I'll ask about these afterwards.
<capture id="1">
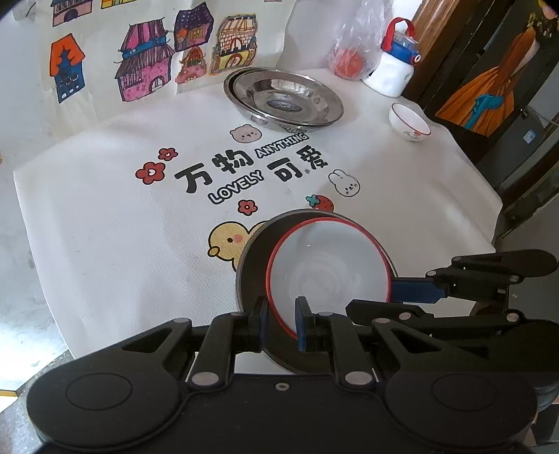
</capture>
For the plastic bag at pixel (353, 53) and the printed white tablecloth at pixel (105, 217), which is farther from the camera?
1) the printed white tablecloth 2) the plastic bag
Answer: 2
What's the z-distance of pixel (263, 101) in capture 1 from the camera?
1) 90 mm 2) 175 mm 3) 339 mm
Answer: 3
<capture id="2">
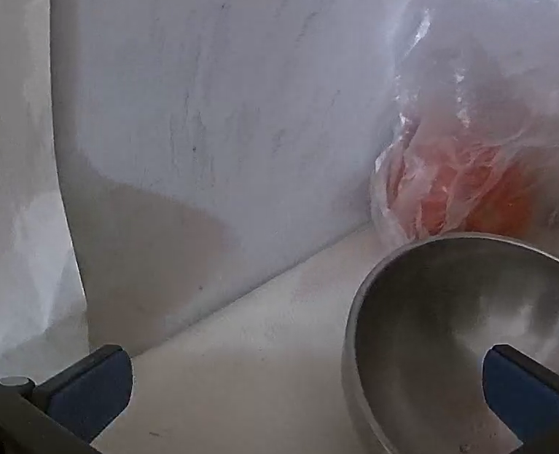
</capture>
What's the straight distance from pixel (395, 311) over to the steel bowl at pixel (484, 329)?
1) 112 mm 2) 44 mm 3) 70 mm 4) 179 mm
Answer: 2
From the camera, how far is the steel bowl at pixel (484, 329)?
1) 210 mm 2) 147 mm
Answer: 1
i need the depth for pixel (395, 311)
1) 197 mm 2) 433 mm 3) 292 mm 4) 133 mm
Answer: 1
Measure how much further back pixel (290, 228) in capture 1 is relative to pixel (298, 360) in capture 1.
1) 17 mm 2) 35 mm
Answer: 2
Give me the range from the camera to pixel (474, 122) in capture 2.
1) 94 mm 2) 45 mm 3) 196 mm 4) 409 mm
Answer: 3
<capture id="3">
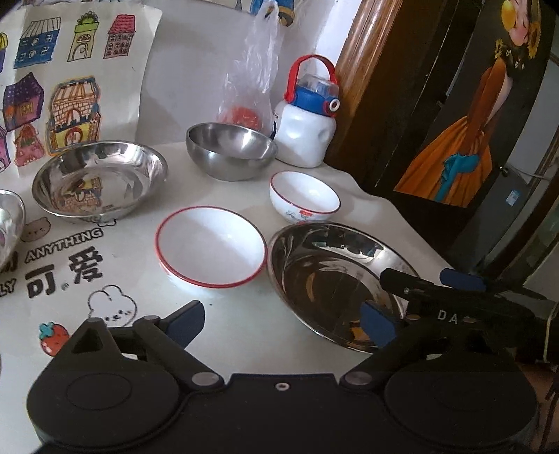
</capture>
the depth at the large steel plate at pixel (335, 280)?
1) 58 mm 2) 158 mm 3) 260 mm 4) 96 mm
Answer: 3
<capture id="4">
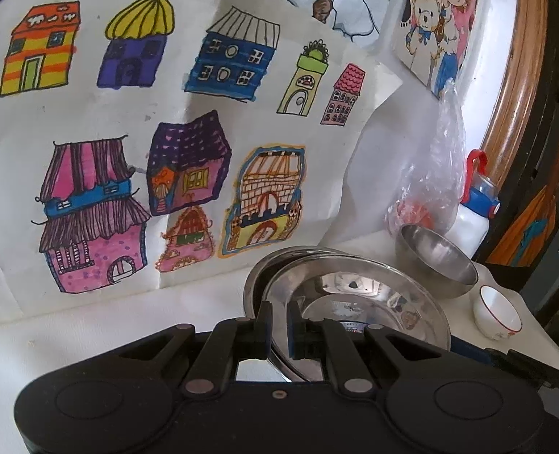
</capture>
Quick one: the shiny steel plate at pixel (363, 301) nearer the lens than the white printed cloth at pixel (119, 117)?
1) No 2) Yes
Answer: 1
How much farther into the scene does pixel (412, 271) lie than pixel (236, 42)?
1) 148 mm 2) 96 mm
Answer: 1
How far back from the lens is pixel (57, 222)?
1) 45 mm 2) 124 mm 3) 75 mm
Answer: 2
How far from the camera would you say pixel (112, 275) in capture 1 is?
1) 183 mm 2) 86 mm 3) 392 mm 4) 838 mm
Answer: 1
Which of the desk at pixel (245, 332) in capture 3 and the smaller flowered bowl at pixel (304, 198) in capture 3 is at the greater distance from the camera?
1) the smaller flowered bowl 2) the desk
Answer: 1
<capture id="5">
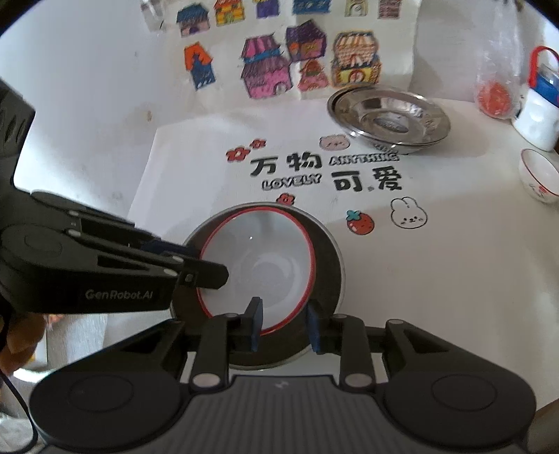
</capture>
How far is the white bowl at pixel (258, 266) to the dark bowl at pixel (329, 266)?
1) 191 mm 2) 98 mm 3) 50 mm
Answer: 3
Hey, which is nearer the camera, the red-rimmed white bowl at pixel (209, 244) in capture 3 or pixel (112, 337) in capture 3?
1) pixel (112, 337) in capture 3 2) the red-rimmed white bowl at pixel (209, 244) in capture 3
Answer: 1
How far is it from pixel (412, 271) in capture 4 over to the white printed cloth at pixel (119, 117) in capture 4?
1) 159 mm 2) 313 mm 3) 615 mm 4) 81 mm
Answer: 2
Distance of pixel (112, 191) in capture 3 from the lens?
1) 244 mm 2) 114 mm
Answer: 1
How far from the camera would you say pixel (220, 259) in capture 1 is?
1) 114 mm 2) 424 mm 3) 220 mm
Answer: 3
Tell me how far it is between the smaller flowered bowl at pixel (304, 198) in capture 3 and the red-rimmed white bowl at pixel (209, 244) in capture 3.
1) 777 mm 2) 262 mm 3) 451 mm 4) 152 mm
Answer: 4
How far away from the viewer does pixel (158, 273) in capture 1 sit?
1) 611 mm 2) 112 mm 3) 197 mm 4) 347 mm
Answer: 3
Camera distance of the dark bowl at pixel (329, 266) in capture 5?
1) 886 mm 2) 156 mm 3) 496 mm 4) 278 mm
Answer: 2
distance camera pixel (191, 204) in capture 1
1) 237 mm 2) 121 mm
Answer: 1
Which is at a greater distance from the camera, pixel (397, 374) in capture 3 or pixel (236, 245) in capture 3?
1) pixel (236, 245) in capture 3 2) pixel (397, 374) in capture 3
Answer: 1
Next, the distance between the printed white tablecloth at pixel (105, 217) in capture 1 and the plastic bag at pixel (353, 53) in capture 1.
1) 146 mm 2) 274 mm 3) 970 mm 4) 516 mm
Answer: 4
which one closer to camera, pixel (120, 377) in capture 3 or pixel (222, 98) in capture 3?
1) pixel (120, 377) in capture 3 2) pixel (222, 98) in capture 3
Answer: 1
